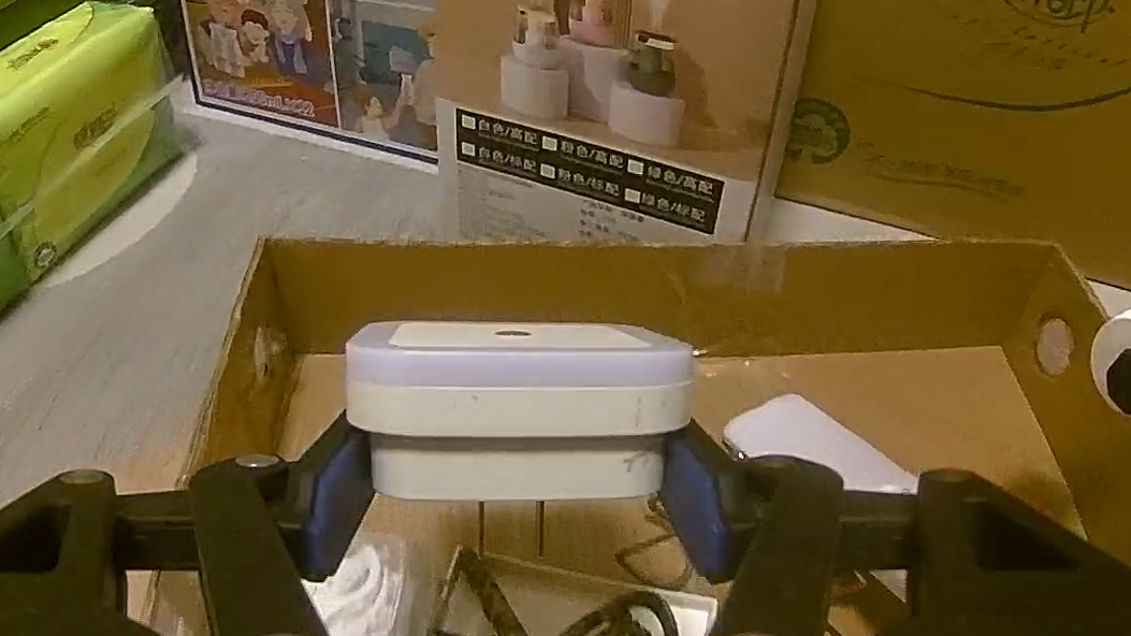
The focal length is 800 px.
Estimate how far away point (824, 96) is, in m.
0.390
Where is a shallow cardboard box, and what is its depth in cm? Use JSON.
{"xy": [913, 343], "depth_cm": 33.2}
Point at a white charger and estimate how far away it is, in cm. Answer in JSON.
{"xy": [472, 410], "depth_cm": 12.5}
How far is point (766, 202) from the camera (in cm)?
31.0
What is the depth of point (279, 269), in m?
0.297
